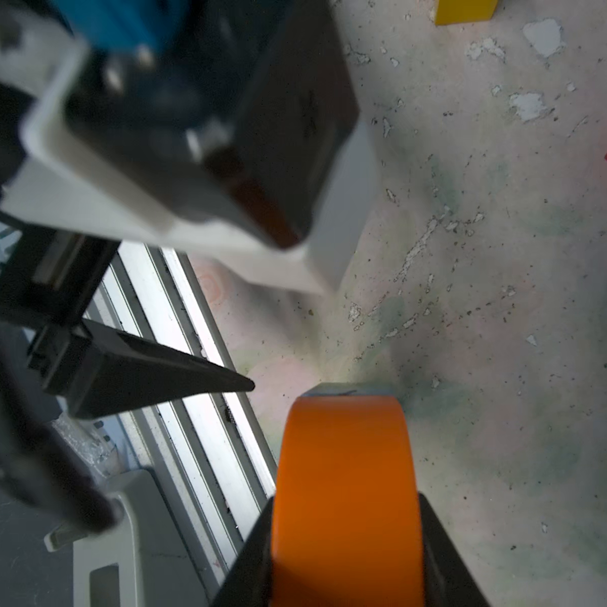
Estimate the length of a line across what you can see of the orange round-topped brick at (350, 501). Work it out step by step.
True size ≈ 3.1 cm
Opposite edges: (273, 501), (417, 501)
Size in pixels = 417 - 273 = 144 px
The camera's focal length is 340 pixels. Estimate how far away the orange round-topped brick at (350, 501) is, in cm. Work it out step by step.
Depth = focal length × true size / size in pixels = 340 × 3.1 / 144 = 7.3 cm
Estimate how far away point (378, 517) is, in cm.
7.2
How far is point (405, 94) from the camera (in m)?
0.207
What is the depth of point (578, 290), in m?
0.205
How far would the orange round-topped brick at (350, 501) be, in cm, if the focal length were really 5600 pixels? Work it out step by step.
Depth = focal length × true size / size in pixels = 5600 × 3.1 / 144 = 120.6 cm
